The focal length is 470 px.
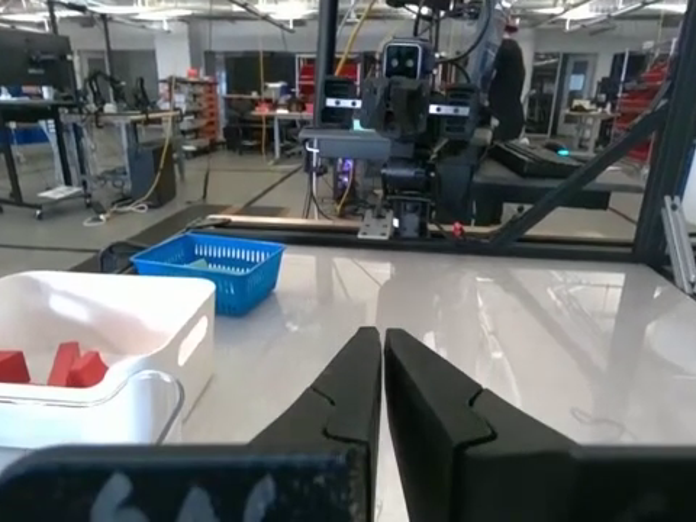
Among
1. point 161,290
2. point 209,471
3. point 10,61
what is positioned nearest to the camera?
point 209,471

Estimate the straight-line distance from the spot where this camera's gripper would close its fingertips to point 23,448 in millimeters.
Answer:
368

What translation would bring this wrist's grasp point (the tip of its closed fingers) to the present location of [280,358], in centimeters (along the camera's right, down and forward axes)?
(-7.8, 8.1, 37.6)

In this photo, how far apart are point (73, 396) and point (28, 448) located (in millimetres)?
88

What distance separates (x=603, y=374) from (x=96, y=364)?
482 mm

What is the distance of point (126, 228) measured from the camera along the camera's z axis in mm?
2971

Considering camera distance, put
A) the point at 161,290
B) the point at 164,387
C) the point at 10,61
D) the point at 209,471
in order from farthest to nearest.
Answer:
the point at 10,61, the point at 161,290, the point at 164,387, the point at 209,471

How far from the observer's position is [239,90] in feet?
14.427

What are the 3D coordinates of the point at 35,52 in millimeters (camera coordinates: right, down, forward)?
(-2309, -1539, 3407)

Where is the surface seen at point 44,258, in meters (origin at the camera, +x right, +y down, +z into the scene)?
(-1.676, -0.013, 2.543)

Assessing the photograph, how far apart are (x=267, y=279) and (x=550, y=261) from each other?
0.441m

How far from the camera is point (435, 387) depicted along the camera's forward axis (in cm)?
7.5

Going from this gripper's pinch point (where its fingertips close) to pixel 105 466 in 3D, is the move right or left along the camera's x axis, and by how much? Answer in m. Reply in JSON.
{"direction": "left", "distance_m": 0.026}

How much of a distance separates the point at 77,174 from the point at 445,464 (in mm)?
4363

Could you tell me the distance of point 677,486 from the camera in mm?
35

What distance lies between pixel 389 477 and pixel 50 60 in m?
4.234

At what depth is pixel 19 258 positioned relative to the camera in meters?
2.544

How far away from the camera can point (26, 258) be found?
2.545 m

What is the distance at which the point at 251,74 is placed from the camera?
4.348m

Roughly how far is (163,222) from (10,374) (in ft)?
9.293

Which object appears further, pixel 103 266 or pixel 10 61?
pixel 10 61

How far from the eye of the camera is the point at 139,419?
0.323m

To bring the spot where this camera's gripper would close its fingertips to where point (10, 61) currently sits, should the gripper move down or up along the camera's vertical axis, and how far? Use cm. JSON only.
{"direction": "up", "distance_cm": 145.2}

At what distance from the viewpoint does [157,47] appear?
4.248m

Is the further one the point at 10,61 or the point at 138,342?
the point at 10,61

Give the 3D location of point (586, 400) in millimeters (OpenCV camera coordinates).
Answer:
(222, 130, 435)

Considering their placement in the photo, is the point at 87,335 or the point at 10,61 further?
the point at 10,61
